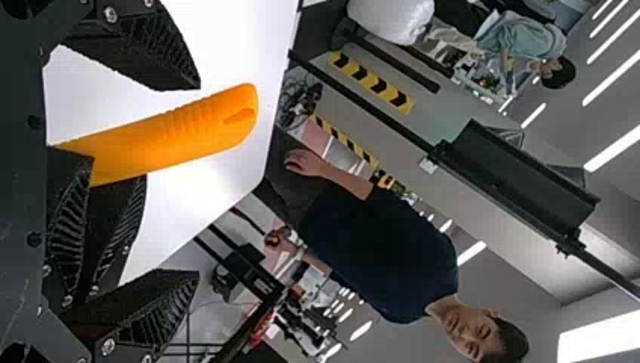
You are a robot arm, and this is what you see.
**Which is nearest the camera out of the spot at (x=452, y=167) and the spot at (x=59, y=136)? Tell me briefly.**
Closer: the spot at (x=59, y=136)

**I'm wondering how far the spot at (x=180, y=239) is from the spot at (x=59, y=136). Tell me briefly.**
Around 0.47 m.

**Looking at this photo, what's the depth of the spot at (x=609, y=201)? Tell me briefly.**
Close to 2.45 m.

